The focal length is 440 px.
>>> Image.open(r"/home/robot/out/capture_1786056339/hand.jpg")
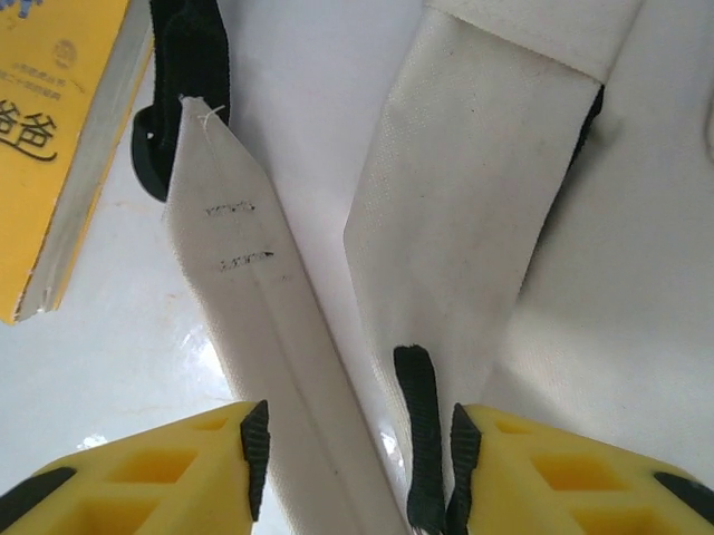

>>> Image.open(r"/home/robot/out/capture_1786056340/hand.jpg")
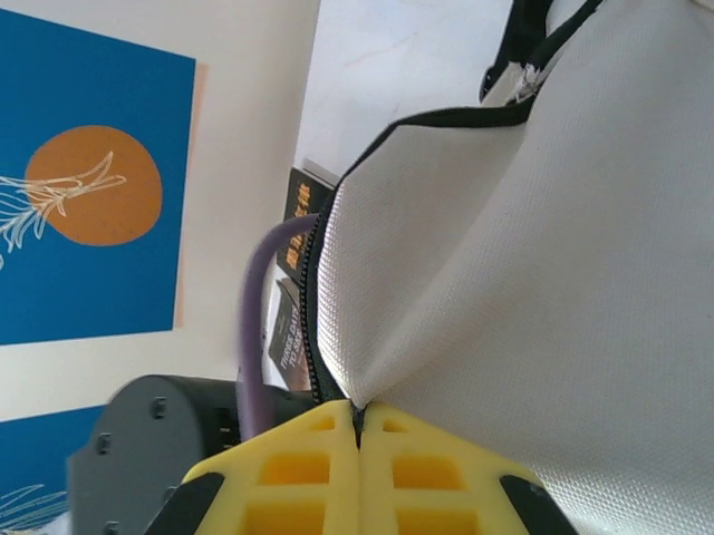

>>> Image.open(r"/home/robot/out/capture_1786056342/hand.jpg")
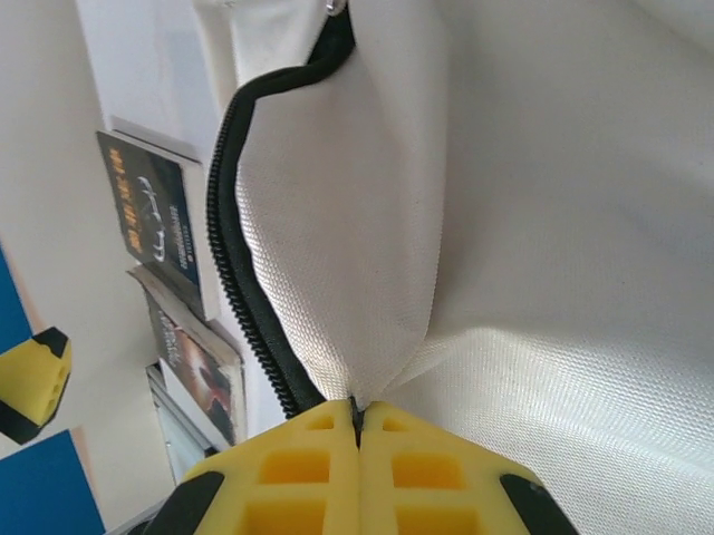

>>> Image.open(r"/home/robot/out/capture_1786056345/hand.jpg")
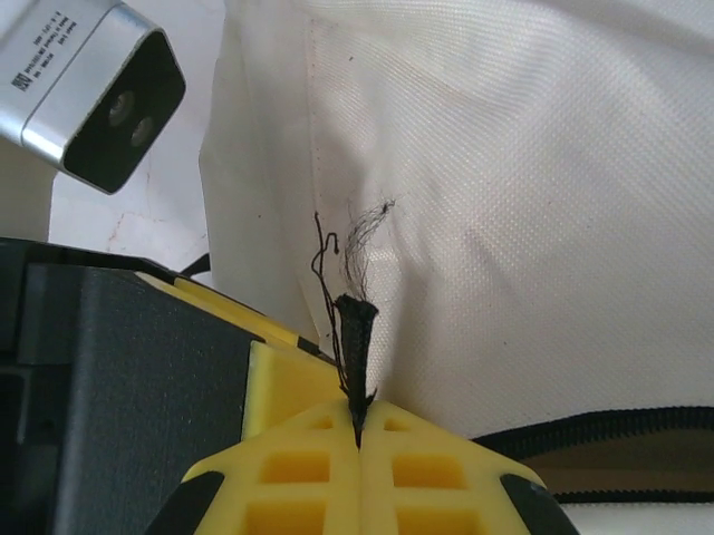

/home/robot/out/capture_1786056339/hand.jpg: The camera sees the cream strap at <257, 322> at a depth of 13.5 centimetres.
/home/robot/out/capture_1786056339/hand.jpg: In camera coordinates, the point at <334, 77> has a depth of 14.7 centimetres.
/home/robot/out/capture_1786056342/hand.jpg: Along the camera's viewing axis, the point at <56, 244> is 56.7 centimetres out.
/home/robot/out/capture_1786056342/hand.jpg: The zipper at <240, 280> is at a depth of 10.6 centimetres.
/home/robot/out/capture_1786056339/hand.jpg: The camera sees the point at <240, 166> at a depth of 14.3 centimetres.
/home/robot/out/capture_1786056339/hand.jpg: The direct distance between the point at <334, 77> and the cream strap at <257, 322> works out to 8.5 centimetres.
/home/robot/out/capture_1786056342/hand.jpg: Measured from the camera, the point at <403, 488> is 6.1 centimetres away.
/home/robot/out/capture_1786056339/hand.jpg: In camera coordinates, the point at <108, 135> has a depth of 16.3 centimetres.
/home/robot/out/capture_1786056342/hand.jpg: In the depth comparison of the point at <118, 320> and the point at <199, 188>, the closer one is the point at <199, 188>.
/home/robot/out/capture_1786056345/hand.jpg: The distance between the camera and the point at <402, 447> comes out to 7.2 centimetres.
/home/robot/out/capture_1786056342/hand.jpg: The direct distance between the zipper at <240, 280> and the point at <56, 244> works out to 58.8 centimetres.
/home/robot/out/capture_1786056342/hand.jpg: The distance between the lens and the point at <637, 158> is 12.2 centimetres.
